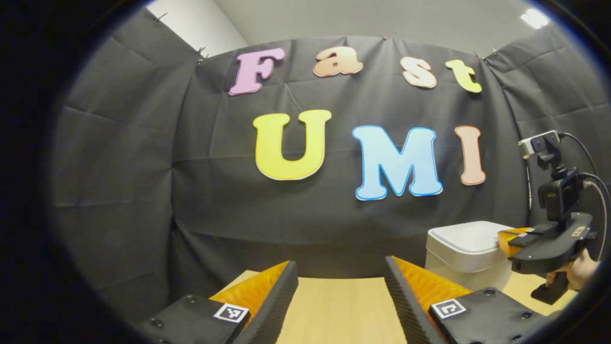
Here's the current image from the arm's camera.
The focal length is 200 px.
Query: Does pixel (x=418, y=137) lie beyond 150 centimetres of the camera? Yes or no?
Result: no
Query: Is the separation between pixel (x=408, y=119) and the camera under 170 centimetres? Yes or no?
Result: yes
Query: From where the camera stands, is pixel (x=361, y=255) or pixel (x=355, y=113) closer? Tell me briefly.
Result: Should be pixel (x=361, y=255).
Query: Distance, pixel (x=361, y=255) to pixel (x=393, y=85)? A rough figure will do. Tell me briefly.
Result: approx 93 centimetres
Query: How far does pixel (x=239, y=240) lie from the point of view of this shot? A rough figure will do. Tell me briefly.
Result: Estimated at 81 centimetres.
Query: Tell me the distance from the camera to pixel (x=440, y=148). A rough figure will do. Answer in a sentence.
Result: Pixel (x=440, y=148) sits about 73 centimetres away.
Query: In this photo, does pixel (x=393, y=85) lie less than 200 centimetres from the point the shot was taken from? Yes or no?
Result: yes
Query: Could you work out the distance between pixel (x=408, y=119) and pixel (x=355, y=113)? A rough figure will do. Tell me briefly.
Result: Roughly 26 centimetres in a straight line.
